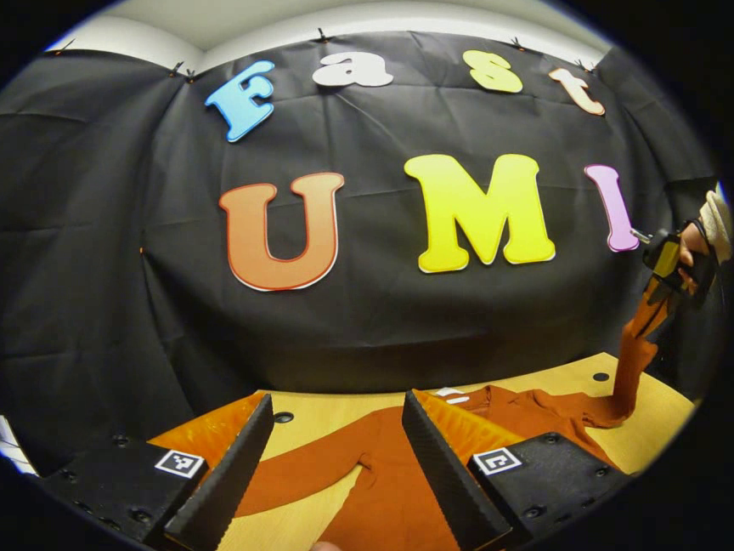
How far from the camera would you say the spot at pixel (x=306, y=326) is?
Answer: around 23 in
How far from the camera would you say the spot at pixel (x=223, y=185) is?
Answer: around 24 in
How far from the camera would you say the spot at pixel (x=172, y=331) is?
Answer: around 23 in
